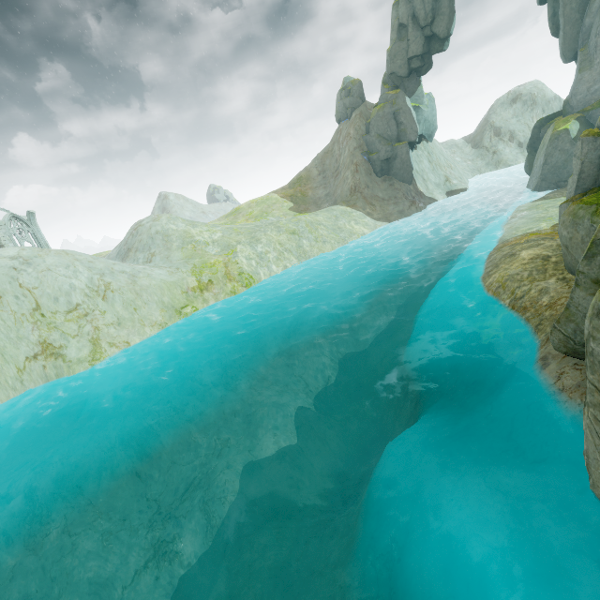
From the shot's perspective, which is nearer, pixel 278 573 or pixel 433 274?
pixel 278 573

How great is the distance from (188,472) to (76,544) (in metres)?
5.11

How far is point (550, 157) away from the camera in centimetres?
2747

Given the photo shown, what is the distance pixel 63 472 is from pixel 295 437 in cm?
1184

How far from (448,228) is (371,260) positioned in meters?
14.2

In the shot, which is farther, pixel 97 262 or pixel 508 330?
pixel 97 262

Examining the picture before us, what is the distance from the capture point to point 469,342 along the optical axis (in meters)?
13.5

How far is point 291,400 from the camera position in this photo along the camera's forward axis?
19109mm

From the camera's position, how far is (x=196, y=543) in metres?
13.9

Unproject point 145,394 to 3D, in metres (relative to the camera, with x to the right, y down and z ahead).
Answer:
(-9.41, 5.75, 18.30)

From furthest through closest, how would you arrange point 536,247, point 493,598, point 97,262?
1. point 97,262
2. point 536,247
3. point 493,598

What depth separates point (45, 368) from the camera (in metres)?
18.5

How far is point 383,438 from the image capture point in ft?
59.6

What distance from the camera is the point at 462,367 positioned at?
13.1 m

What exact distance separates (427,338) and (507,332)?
491 centimetres

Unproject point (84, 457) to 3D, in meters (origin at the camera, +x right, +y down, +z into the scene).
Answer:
(-11.03, 8.10, 15.38)

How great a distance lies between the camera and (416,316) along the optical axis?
21.0 meters

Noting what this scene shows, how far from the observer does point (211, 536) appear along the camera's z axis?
14.0 m

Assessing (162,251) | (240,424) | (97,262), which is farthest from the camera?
(162,251)

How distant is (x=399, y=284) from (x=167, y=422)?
23.0 metres

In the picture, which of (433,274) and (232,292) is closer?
(232,292)

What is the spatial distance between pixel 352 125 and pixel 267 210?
55.0 feet

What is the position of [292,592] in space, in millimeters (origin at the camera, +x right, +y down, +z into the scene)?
(-264, 10959, 11258)
